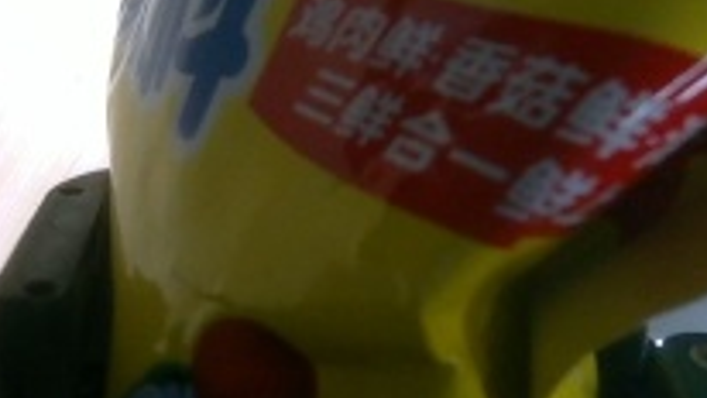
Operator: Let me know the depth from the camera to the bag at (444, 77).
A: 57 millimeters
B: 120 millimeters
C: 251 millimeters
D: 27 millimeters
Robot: A
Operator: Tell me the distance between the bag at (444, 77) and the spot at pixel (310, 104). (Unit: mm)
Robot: 11 millimeters
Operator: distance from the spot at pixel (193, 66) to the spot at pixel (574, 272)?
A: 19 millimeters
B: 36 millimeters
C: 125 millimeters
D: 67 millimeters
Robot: B
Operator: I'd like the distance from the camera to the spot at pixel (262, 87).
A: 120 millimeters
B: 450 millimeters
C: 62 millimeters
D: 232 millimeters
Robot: C
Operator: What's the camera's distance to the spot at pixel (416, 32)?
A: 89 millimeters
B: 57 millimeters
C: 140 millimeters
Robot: B
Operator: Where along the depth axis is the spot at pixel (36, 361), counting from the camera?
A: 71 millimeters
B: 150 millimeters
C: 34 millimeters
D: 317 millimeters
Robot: A
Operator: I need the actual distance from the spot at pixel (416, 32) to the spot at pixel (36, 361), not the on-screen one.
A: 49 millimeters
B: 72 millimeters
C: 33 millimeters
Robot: A
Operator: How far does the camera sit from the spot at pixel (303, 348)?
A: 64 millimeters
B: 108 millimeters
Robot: A
